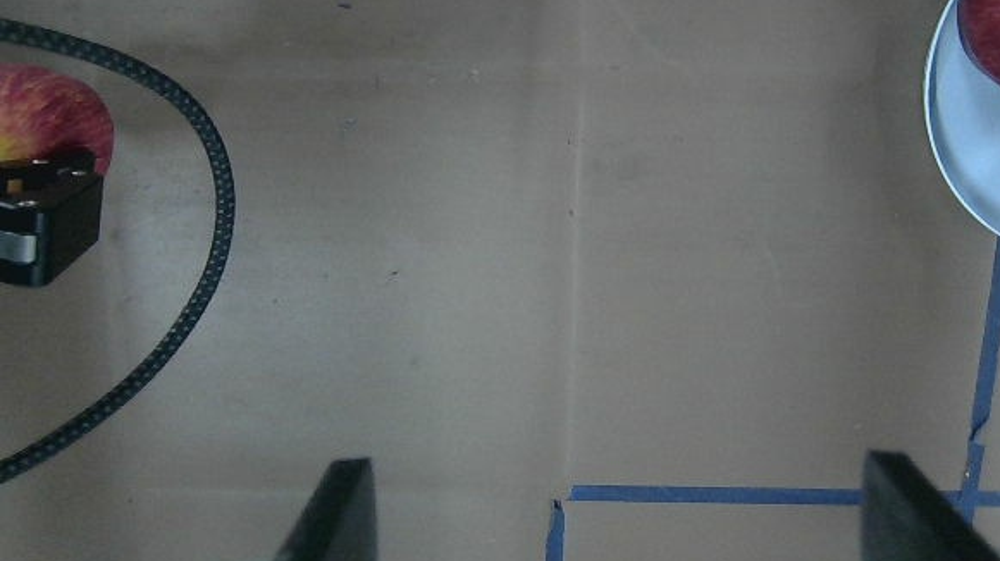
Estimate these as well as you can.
* **TCP correction for the plate located at (985, 129):** right: 0.210 m; up: 0.064 m
* **fingertip advance needed to reach the plate located at (985, 129):** 0.257 m
